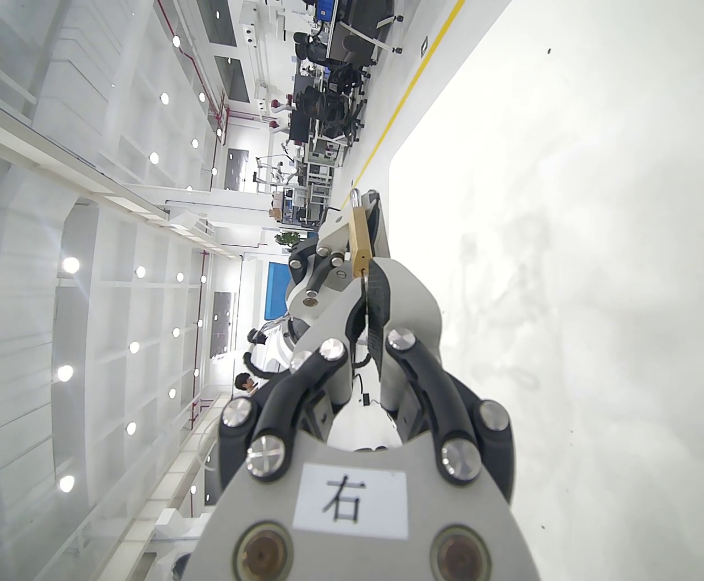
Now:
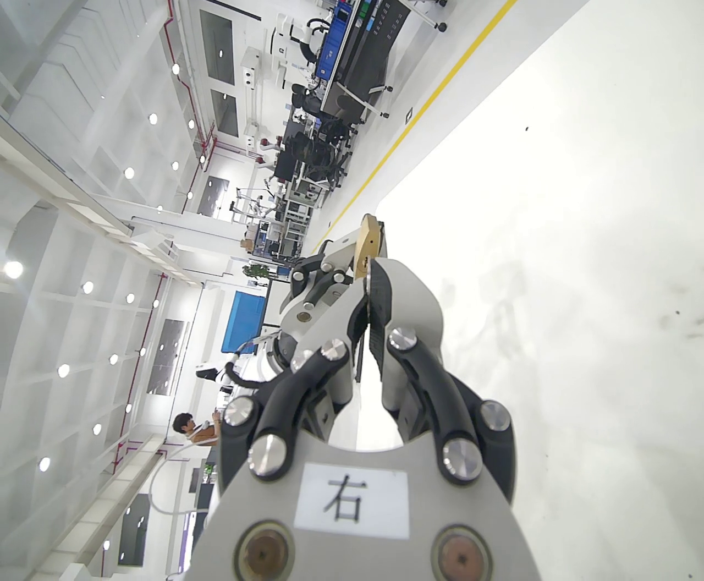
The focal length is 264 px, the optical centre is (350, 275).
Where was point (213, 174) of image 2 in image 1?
[231, 146]
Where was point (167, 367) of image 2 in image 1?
[223, 334]
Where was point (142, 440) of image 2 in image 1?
[212, 398]
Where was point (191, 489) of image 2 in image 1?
hidden
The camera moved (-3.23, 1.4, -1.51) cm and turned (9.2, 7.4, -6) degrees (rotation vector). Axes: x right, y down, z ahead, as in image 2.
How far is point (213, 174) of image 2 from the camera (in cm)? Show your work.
Same point in image 1: (231, 146)
Lens distortion: small
With the camera's turn undone = (231, 146) rotated by (-9.2, -7.4, 6) degrees = (210, 176)
Parallax in x = 210 - 213 = -3 px, too small to triangulate
Depth ≈ 720.4 cm
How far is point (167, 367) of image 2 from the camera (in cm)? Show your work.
Same point in image 1: (223, 334)
Lens distortion: too large to triangulate
Depth ≈ 633.3 cm
